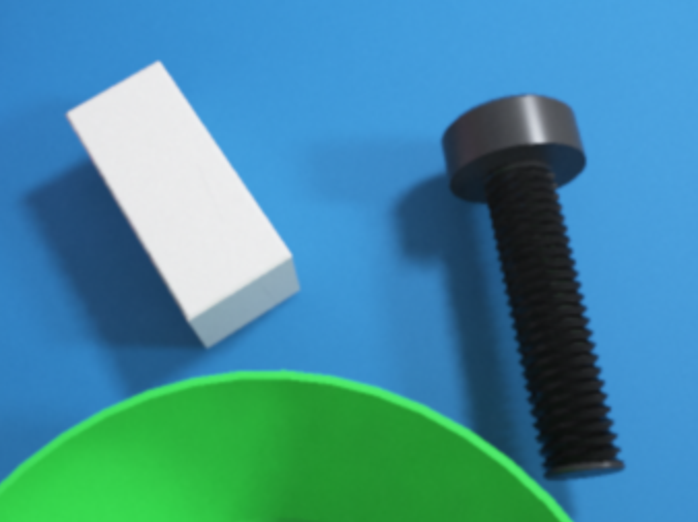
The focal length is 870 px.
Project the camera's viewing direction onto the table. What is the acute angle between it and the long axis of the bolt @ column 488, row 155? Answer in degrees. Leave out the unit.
2

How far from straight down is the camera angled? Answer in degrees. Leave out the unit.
20

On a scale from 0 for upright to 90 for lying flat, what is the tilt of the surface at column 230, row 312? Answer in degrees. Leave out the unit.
0

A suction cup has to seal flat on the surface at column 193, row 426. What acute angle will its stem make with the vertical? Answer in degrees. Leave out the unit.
62

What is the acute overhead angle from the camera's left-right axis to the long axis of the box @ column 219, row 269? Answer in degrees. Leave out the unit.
56

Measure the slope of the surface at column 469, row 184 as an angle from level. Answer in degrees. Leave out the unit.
90

